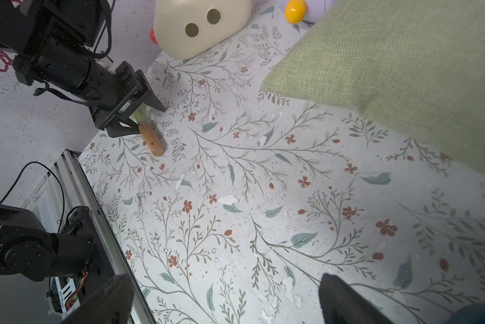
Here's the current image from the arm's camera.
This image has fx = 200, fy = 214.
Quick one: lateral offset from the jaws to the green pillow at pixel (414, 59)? Right 13.7 centimeters.
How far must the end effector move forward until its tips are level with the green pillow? 10.5 centimeters.
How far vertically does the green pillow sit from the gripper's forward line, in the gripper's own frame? Up 9.0 centimeters.
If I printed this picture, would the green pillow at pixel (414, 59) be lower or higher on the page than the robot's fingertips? Higher.
